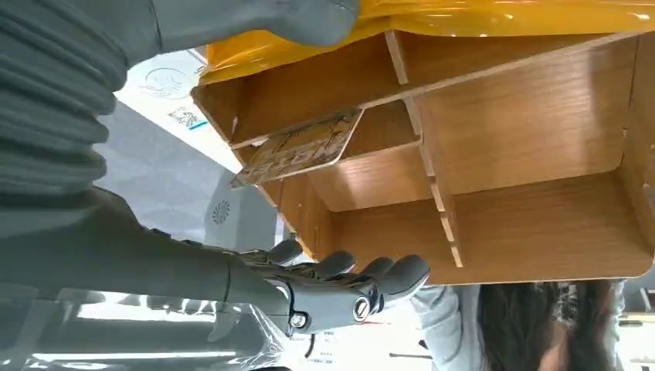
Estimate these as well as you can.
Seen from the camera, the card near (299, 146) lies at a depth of 5.6 inches.
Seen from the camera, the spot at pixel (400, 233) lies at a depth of 9.5 inches.
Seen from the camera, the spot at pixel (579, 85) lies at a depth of 6.5 inches.
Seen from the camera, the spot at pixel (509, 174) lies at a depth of 8.3 inches.
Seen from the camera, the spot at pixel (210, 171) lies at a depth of 81.3 inches.
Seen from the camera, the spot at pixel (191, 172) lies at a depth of 82.0 inches.
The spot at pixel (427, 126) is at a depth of 6.8 inches.
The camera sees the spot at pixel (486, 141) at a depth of 7.8 inches.
